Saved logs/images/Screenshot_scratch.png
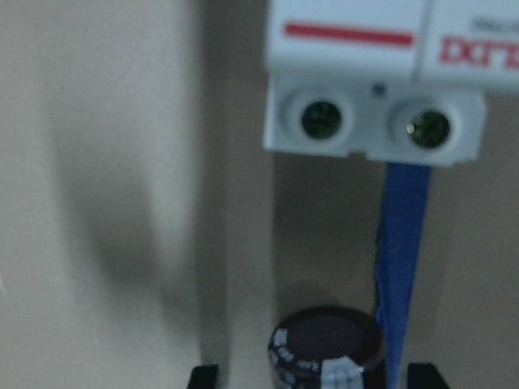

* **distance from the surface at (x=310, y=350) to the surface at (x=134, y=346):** 0.056 meters.
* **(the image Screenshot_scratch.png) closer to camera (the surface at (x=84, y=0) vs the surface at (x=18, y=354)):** The surface at (x=84, y=0).
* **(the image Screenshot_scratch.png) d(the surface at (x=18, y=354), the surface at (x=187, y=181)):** 0.076 meters.
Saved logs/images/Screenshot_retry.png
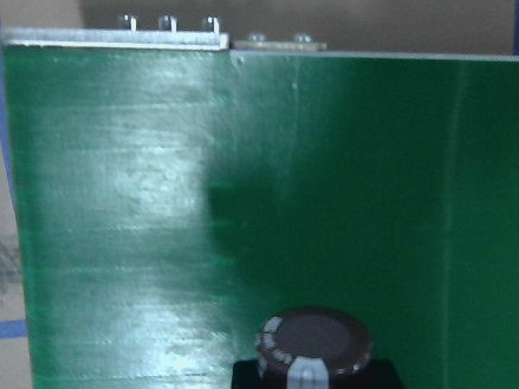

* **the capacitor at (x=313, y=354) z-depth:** 0.135 meters.
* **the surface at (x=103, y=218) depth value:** 0.201 meters.
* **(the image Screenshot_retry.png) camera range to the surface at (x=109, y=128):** 0.193 meters.
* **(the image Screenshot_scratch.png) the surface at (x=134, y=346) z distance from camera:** 0.160 meters.
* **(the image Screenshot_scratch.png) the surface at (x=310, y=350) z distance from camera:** 0.135 meters.
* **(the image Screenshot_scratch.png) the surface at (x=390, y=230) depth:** 0.143 meters.
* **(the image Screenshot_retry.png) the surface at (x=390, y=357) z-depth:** 0.211 meters.
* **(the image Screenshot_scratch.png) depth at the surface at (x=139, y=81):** 0.131 meters.
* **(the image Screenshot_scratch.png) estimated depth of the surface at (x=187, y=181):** 0.141 meters.
